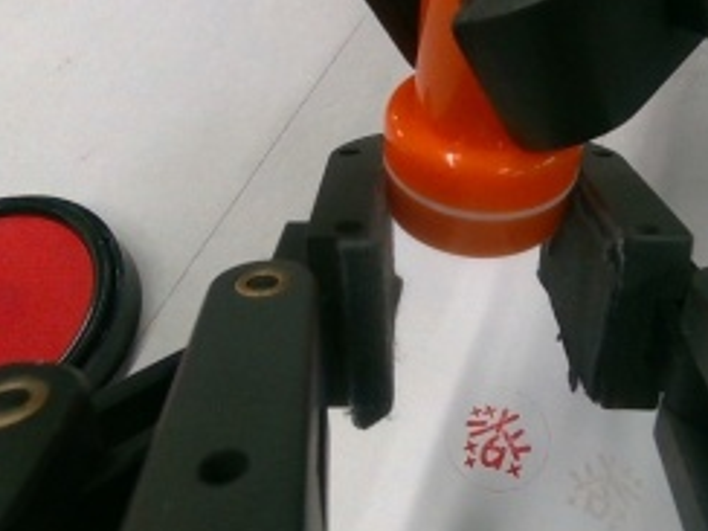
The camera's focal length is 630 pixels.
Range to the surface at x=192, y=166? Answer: 196 millimetres
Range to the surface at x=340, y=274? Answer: 73 millimetres
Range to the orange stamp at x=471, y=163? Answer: 76 millimetres
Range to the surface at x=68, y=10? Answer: 241 millimetres
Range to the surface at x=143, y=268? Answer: 181 millimetres
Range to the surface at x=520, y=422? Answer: 144 millimetres
